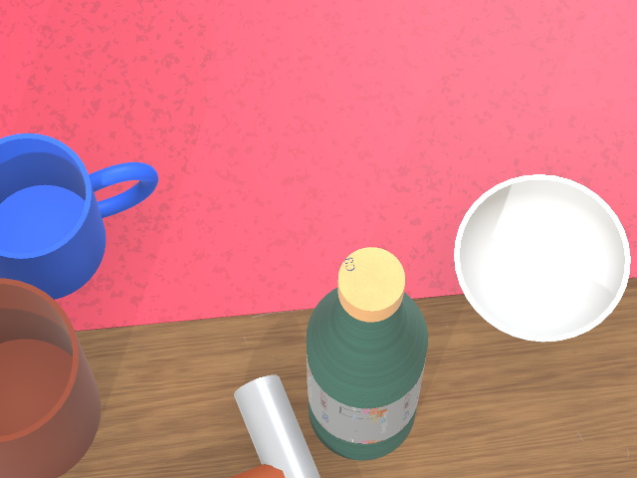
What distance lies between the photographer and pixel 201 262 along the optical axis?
112.2 cm

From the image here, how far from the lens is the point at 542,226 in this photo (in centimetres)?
112.3

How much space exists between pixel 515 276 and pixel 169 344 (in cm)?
19.9

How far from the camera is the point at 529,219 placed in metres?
1.123

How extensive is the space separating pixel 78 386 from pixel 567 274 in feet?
0.959

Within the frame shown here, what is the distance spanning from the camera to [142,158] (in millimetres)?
1143

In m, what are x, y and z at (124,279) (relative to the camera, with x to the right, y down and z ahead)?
(-0.110, 0.023, 1.119)

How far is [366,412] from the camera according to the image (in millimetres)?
983

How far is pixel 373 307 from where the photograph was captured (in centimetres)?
87.2

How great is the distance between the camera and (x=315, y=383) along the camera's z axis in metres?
0.987

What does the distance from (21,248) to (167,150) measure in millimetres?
102

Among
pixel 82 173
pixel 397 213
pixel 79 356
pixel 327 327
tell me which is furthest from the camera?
pixel 397 213

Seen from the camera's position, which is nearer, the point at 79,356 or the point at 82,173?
the point at 79,356

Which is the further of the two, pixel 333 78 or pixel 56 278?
pixel 333 78

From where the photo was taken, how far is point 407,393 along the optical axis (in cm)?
97.9

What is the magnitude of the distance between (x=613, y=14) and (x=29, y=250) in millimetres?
373

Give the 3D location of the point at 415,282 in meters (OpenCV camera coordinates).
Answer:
(0.055, 0.025, 1.118)
